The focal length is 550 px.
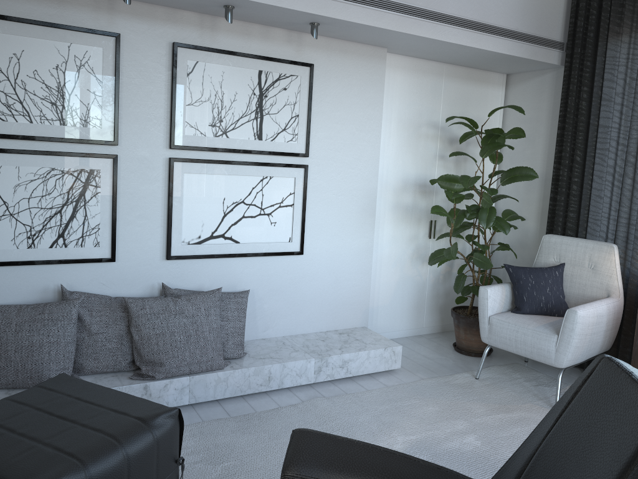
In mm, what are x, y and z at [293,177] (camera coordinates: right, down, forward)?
(-146, -226, 3127)

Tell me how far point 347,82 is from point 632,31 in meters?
1.60

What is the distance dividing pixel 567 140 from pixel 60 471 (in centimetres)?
319

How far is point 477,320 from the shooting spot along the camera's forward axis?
346cm

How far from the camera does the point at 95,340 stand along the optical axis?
8.27 ft

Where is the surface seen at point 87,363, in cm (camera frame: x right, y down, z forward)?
(-105, 66, 250)

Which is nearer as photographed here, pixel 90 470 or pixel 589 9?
pixel 90 470

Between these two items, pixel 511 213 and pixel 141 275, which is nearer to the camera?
pixel 141 275

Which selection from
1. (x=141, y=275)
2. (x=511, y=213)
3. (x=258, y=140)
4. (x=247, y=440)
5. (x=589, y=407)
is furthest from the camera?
(x=511, y=213)

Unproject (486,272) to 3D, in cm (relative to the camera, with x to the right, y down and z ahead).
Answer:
(109, 36, 359)

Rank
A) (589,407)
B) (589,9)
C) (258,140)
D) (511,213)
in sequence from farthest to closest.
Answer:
(511,213), (589,9), (258,140), (589,407)

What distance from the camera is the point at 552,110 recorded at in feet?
12.1

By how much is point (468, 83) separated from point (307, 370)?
7.44ft

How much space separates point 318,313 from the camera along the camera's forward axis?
334 centimetres

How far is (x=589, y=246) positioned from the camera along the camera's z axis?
3.16 m

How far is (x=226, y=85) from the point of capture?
9.42 ft

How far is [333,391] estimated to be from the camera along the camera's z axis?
2.87 m

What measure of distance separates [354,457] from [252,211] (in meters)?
1.78

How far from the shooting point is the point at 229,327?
2834mm

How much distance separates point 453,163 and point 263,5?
1.86m

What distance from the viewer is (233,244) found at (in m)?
3.00

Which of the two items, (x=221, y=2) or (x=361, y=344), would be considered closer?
(x=221, y=2)

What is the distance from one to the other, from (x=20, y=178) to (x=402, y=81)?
2.29 m
